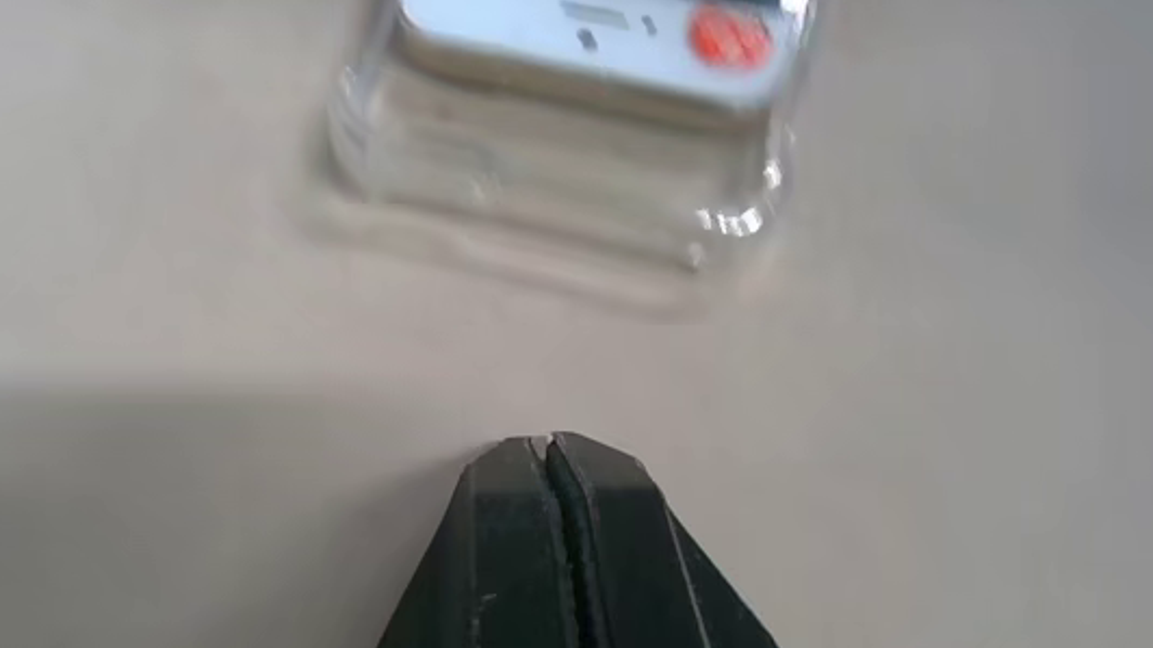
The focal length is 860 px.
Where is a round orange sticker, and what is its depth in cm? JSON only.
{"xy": [729, 40], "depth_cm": 11.3}
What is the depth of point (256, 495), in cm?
10.0
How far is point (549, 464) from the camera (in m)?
0.085
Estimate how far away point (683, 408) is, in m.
0.105
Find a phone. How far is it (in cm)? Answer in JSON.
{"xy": [657, 11], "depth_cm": 11.4}
